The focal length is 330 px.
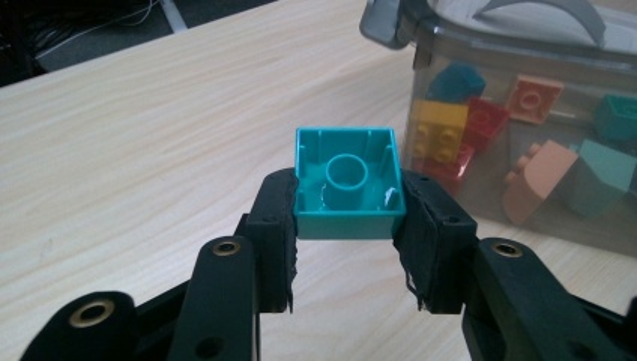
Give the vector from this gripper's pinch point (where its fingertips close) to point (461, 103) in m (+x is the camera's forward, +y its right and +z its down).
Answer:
(0.039, 0.058, -0.044)

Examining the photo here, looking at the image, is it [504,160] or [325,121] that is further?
[325,121]

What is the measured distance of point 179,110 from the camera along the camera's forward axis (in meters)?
0.293

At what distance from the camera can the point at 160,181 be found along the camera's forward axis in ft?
0.806

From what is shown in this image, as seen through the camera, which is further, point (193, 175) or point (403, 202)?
point (193, 175)

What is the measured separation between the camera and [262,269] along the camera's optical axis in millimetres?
77

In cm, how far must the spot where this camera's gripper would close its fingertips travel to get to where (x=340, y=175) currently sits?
1.0

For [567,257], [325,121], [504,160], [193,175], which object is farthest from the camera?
[325,121]

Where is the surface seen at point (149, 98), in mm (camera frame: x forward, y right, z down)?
(305, -159, -77)

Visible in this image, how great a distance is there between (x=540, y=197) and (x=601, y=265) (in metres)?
0.064

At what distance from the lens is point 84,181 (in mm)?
248

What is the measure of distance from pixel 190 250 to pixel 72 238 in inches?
3.28

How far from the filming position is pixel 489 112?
152 mm

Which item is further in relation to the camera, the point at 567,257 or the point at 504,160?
the point at 567,257

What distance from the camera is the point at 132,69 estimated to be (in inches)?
13.14

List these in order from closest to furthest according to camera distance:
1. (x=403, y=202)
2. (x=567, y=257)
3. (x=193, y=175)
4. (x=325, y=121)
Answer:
(x=403, y=202)
(x=567, y=257)
(x=193, y=175)
(x=325, y=121)

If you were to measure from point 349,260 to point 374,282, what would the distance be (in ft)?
0.065

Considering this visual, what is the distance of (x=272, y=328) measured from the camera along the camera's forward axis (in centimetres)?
18.2

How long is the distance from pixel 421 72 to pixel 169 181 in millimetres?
193

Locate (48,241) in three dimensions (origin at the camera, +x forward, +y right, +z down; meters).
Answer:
(0.218, -0.182, 0.041)

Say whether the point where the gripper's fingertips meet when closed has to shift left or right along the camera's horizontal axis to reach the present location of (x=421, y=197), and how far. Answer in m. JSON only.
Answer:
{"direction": "right", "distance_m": 0.018}

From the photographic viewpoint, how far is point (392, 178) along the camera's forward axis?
10.8cm

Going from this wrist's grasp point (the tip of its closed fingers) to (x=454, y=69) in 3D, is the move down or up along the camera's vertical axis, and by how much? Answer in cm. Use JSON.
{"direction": "up", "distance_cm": 5.5}

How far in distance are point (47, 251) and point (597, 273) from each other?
1.139 feet

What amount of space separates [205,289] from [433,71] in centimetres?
13.0

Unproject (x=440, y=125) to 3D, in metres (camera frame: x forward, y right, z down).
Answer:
(0.168, 0.063, -0.029)

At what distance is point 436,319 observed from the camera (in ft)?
0.599
